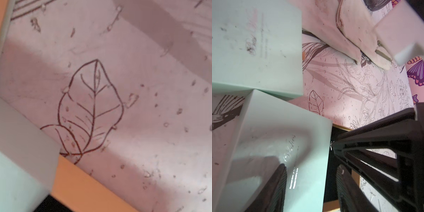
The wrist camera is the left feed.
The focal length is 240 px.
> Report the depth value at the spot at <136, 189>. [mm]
Depth: 127 mm.
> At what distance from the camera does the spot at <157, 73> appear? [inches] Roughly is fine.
It's 4 in away.
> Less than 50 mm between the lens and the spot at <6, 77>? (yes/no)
No.
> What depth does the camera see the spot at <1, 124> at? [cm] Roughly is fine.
It's 9 cm away.
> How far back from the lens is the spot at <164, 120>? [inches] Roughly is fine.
5 in, roughly.
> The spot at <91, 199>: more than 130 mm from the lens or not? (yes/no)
No.
